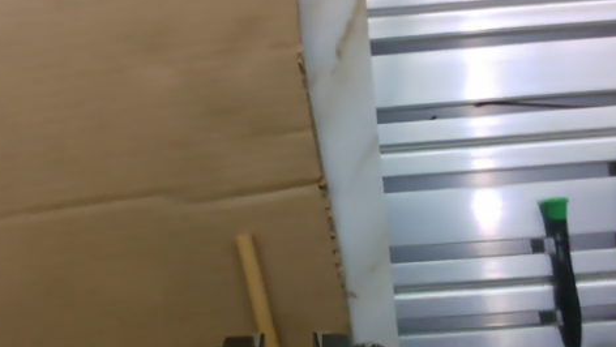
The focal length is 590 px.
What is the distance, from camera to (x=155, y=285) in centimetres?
32.0

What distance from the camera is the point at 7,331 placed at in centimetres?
31.8

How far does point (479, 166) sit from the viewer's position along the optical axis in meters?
0.335

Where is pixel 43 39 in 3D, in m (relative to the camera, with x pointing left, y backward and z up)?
(0.148, -0.330, 0.075)

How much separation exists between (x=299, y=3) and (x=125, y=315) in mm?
198

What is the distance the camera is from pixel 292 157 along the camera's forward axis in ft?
1.069

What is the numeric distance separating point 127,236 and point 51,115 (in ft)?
0.262

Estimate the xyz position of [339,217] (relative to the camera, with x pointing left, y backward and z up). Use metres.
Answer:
(-0.018, -0.328, -0.024)

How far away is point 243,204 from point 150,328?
3.29 inches

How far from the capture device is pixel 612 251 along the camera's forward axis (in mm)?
331

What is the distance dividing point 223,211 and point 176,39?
0.328ft

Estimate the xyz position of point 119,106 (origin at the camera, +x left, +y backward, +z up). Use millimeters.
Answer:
(105, -327, 37)

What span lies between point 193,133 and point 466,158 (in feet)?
0.505

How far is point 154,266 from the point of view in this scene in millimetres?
321

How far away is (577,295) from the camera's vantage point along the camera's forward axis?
1.061 feet

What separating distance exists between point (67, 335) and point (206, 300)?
78mm

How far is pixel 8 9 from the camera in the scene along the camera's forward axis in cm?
33.1

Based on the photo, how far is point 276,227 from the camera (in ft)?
1.059
